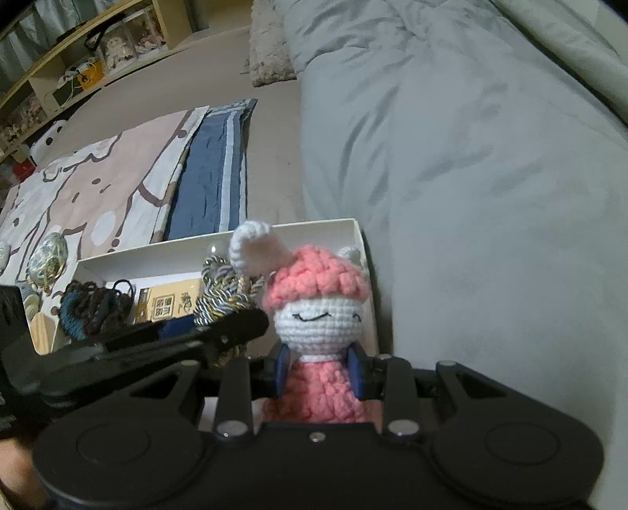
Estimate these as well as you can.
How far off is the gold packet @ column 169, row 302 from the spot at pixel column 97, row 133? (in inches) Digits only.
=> 25.6
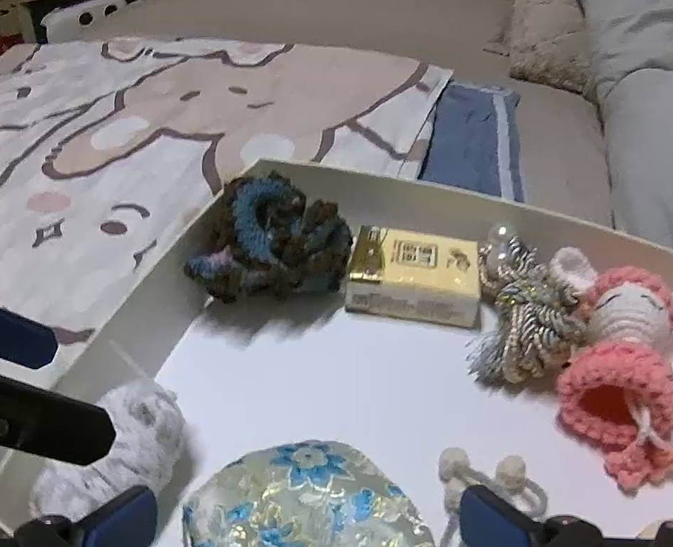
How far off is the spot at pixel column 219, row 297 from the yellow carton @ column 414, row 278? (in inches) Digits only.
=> 4.3
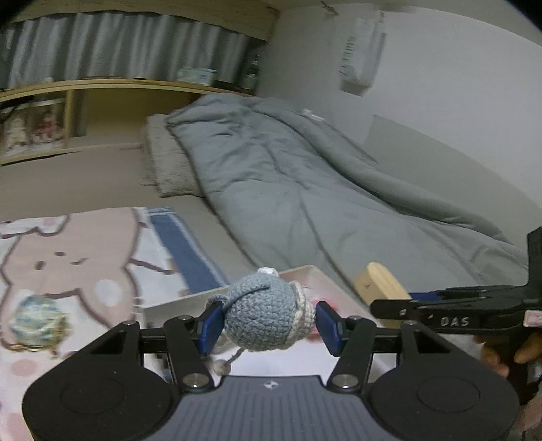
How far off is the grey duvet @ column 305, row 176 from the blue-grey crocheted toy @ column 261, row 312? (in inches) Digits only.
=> 21.9
